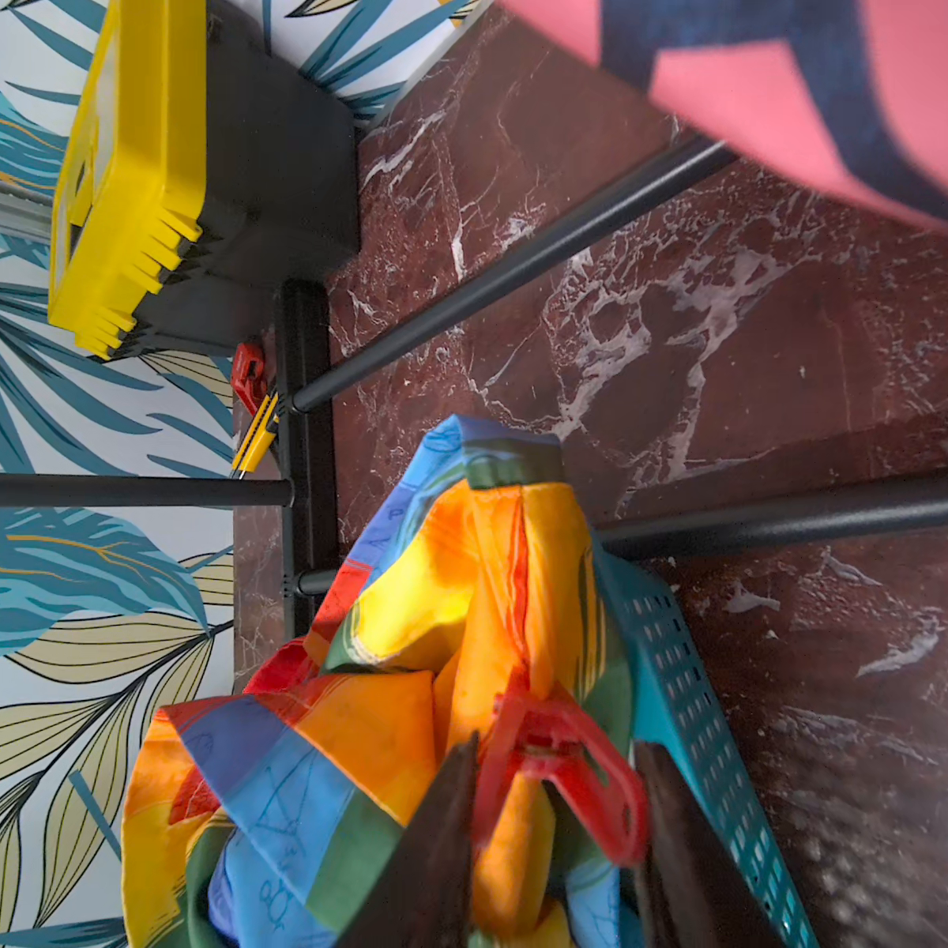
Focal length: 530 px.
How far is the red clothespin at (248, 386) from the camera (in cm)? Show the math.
True size: about 7.7 cm
Opposite edges: (248, 341), (248, 411)
Size in pixels = 411 - 341 = 70 px
Depth = focal length * true size / size in pixels = 530 * 7.7 / 70 = 58.3 cm
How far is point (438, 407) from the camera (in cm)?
40.7
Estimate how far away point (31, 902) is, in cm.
54.7
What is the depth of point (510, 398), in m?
0.357
